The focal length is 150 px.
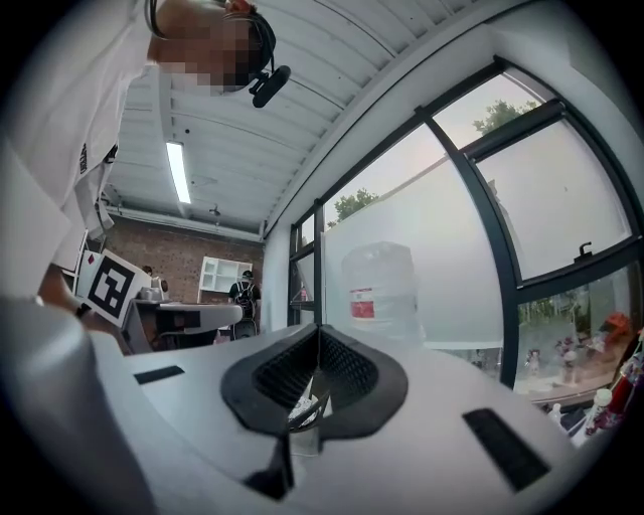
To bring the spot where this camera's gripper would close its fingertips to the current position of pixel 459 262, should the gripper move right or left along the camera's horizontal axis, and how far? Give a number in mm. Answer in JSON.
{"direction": "right", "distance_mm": 794}

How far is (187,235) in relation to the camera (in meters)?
2.638

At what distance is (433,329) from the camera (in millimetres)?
763

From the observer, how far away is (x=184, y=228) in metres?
2.623

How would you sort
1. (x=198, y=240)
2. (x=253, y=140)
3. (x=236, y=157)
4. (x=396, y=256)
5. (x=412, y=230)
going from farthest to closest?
1. (x=198, y=240)
2. (x=236, y=157)
3. (x=253, y=140)
4. (x=412, y=230)
5. (x=396, y=256)

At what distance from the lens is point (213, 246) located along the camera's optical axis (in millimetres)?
2925

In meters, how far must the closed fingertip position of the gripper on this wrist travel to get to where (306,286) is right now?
2.216

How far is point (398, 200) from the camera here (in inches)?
44.14

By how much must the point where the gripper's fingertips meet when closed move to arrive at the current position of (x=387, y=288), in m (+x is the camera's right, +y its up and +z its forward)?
(0.212, -0.059, 0.344)

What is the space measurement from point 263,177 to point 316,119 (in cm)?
116.4

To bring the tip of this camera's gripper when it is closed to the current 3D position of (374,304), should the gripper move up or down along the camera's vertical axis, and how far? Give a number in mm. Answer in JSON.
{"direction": "down", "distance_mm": 114}

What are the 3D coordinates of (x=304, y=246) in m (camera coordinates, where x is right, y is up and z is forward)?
(-0.288, 0.088, 2.345)

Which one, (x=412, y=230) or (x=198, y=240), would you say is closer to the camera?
(x=412, y=230)

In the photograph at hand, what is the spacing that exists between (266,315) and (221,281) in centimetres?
111.8

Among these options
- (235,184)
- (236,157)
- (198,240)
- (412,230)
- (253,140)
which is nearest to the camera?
(412,230)

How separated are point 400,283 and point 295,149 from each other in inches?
76.07

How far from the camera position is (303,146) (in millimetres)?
1626

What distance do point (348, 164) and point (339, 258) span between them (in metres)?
1.090

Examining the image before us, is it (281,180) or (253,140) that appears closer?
(253,140)

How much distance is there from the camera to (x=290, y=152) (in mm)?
1698

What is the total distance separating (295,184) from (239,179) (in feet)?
2.962

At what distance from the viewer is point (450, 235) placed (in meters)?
0.766

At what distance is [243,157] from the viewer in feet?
5.513

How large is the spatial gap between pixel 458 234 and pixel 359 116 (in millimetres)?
1316

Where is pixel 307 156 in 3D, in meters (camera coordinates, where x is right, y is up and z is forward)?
(-0.200, 1.245, 1.770)

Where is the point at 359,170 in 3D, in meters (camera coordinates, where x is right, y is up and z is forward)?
(0.415, 0.926, 1.566)
